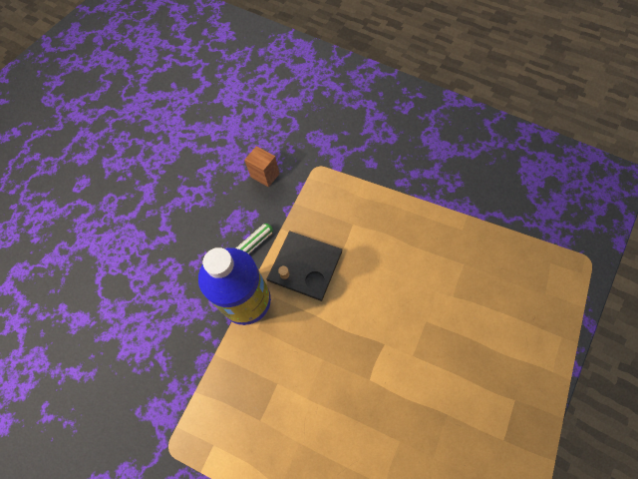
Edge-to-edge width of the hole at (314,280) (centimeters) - 3 centimeters
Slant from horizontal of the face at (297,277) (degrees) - 0 degrees
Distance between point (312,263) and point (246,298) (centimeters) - 13 centimeters
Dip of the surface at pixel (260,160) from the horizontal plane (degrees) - 0 degrees
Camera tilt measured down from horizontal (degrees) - 65 degrees
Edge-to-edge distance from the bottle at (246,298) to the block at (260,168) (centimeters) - 15 centimeters
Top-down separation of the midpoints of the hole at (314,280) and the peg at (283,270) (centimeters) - 4 centimeters
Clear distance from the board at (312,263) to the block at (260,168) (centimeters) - 9 centimeters
